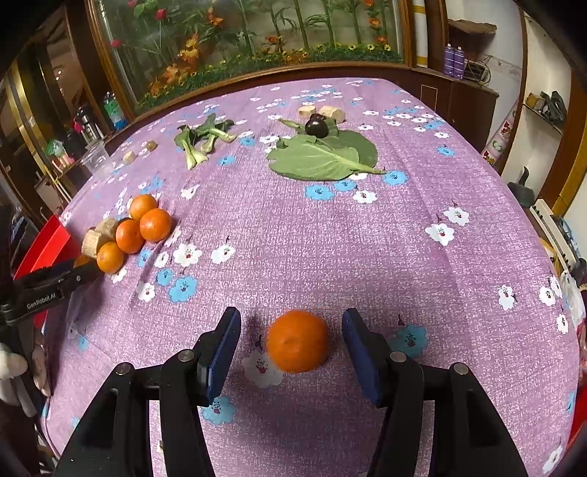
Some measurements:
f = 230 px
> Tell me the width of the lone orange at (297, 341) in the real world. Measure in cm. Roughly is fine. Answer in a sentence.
The span of the lone orange at (297, 341) from edge to edge is 3cm.
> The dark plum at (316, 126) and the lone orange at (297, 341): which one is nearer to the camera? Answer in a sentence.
Of the dark plum at (316, 126) and the lone orange at (297, 341), nearest the camera position is the lone orange.
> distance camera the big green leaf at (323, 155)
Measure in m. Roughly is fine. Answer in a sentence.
The big green leaf at (323, 155) sits 0.22m from the camera.
